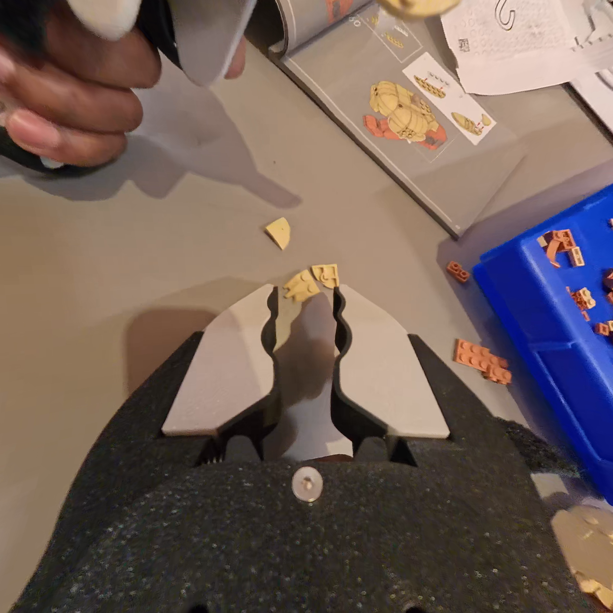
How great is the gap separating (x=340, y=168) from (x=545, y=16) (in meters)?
0.30

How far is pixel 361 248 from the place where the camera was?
0.18 metres

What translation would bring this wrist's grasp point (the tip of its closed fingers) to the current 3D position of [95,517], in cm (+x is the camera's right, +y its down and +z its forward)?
(-3.9, 4.9, -9.6)

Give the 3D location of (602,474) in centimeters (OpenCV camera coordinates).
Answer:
(18.3, 10.4, 15.9)

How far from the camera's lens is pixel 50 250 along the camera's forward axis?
13.5 centimetres

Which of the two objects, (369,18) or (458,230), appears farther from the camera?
(369,18)

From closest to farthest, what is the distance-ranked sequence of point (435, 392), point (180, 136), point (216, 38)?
point (435, 392), point (216, 38), point (180, 136)

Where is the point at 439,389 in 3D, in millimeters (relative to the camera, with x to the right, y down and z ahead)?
(38, 24, 74)

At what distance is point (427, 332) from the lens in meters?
0.18

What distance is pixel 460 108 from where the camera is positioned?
8.69 inches

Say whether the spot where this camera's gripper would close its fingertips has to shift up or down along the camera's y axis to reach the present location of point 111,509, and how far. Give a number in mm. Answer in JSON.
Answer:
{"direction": "down", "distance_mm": 48}

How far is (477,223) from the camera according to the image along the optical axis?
0.668 feet

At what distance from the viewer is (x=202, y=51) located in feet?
0.32

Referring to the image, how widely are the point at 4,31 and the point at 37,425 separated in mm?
149

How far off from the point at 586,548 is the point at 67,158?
12.86 inches

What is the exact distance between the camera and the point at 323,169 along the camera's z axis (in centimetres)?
18.3

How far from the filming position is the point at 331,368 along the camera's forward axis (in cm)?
15.6

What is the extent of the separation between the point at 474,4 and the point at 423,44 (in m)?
0.07

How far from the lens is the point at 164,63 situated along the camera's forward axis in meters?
0.17

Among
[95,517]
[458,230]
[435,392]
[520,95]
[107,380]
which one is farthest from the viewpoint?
[520,95]

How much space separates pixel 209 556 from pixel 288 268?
0.14 meters

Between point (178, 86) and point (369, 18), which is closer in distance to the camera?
point (178, 86)

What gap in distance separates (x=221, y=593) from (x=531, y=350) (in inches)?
7.54

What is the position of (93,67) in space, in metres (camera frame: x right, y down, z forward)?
(-0.077, -0.087, 0.093)

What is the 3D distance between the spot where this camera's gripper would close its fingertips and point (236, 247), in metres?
0.05

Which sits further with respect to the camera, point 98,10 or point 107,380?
point 107,380

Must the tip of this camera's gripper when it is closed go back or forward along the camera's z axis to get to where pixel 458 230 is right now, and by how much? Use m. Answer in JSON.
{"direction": "forward", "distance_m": 0.048}
